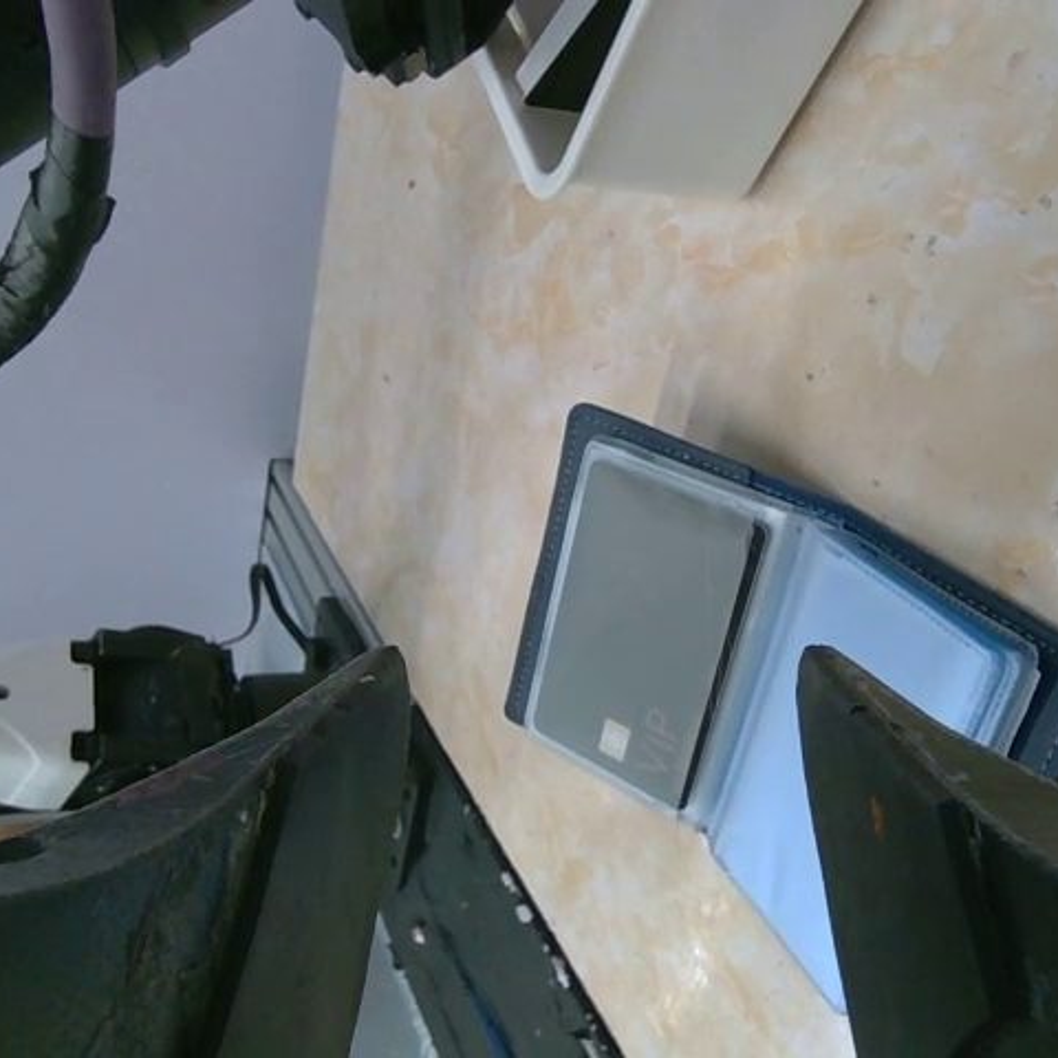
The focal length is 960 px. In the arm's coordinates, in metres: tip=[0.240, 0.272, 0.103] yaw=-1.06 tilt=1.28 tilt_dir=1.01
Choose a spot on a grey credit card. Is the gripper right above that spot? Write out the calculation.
Grey credit card: pixel (664, 552)
Where the gripper would land: (944, 666)
Offset right in the image ~ -0.077 m
Offset up in the image ~ 0.029 m
Image right, in the arm's axes = (cos(yaw), sin(yaw)) = (cos(-1.06), sin(-1.06)) = (0.489, -0.872)
Image up, in the arm's axes = (-sin(yaw), cos(yaw)) = (0.872, 0.489)
Move = offset right * image right + offset up * image up = -0.077 * (0.489, -0.872) + 0.029 * (0.872, 0.489) = (-0.012, 0.081) m
New position = tip + move = (0.240, 0.272) + (-0.012, 0.081) = (0.228, 0.353) m
Distance to move = sqrt((-0.012)**2 + 0.081**2) = 0.082 m
Lined up (within 0.02 m)? 0.082 >= 0.02, so no
